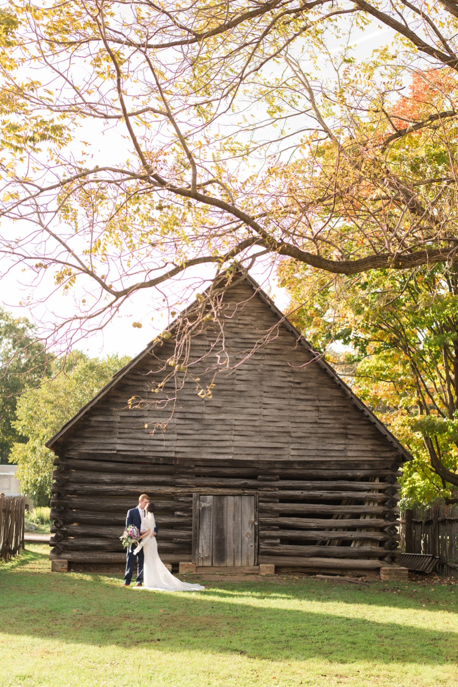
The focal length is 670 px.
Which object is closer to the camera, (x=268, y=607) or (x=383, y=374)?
(x=268, y=607)

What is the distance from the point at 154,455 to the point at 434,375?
32.1 ft

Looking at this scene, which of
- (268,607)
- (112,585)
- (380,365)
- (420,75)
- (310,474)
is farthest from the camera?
(380,365)

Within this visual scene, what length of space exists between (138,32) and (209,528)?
461 inches

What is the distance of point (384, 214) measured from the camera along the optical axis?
29.2 feet

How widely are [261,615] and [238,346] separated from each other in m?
7.39

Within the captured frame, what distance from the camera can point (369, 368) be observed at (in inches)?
811

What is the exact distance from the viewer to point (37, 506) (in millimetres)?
39625

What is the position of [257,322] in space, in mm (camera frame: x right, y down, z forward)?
(723, -544, 17219)

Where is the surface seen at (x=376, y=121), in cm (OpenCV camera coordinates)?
(189, -284, 864)

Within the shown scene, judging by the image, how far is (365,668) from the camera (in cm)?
799

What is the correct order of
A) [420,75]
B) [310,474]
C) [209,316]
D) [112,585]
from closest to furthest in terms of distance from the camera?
1. [209,316]
2. [420,75]
3. [112,585]
4. [310,474]

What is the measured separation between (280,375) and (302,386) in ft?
2.03

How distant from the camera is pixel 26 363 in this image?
7.09 metres

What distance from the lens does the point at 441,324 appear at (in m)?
17.8

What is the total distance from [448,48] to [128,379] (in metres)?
10.1

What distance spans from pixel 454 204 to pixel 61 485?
11619 mm

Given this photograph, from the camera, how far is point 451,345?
1948 cm

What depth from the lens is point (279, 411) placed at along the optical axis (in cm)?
1677

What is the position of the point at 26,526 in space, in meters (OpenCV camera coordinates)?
(-9.18, 8.29, 30.59)

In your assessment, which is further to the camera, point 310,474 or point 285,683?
point 310,474

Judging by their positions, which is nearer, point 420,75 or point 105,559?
point 420,75

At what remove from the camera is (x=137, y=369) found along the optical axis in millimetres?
16469
